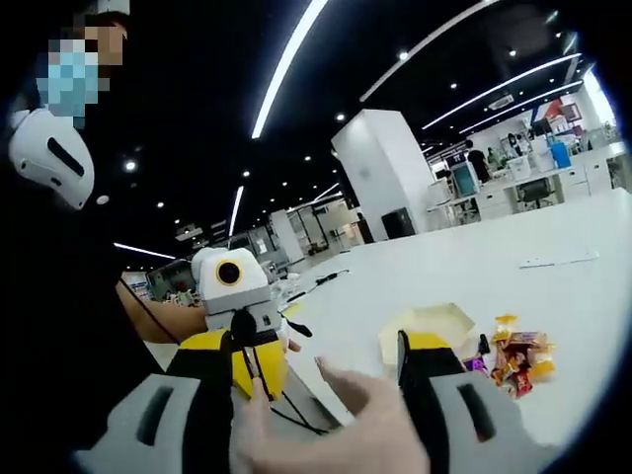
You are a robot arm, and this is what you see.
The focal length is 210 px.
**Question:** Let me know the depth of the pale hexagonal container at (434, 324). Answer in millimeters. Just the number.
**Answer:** 383

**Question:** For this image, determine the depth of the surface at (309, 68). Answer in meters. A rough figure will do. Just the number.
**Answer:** 1.81

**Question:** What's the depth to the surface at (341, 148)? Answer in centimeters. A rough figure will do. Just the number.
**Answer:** 345

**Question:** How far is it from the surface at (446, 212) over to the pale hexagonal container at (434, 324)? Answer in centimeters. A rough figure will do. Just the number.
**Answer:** 321

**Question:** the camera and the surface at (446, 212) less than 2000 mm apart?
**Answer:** No

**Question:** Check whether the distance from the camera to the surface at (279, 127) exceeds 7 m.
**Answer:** No

